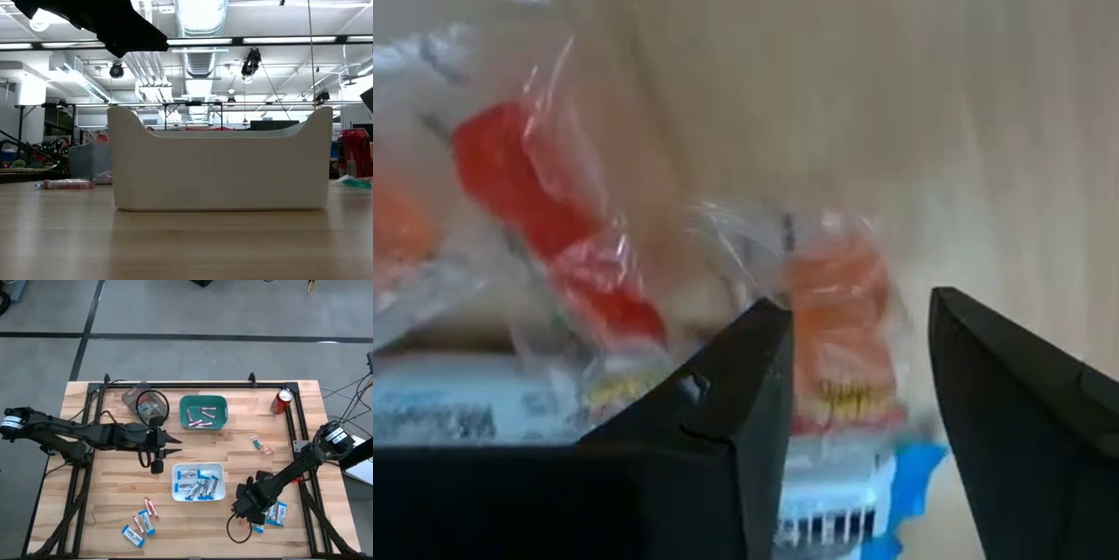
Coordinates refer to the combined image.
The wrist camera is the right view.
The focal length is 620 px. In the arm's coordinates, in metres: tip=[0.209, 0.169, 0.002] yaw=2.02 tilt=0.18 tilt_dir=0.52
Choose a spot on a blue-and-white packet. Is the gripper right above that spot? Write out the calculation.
Blue-and-white packet: at (408, 415)
Going straight down, the gripper lands at: (873, 287)
Offset right in the picture ~ -0.085 m
Offset up in the picture ~ -0.015 m
Picture right, in the arm's axes = (cos(yaw), sin(yaw)) = (cos(2.02), sin(2.02)) = (-0.434, 0.901)
Picture up, in the arm's axes = (-sin(yaw), cos(yaw)) = (-0.901, -0.434)
Move = offset right * picture right + offset up * picture up = -0.085 * (-0.434, 0.901) + (-0.015) * (-0.901, -0.434) = (0.050, -0.070) m
Target = tip + move = (0.209, 0.169) + (0.050, -0.070) = (0.259, 0.099) m
Length of the move = sqrt(0.050**2 + (-0.070)**2) = 0.086 m
Lined up (within 0.02 m)? 0.086 >= 0.02, so no
